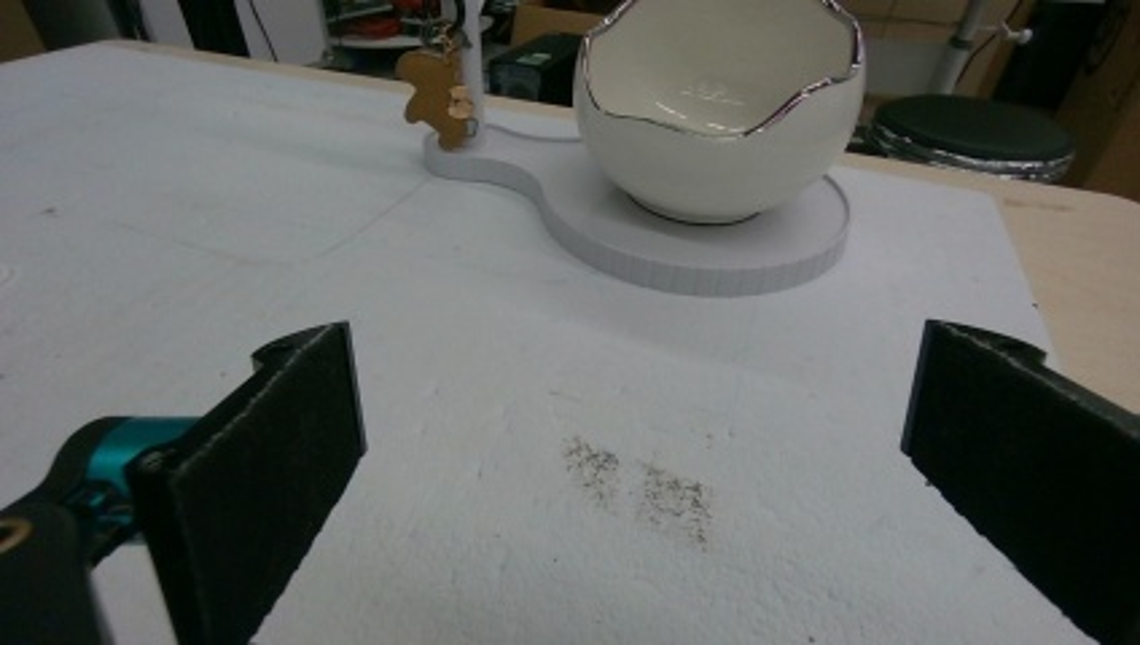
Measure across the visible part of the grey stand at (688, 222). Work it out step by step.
Real size ≈ 24.0 cm
Endpoints: (425, 169), (839, 253)
Size in the image = √((839 − 425)² + (253 − 169)²) = 422 px
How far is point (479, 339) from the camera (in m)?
0.24
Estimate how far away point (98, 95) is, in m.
0.46
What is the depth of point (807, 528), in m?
0.18
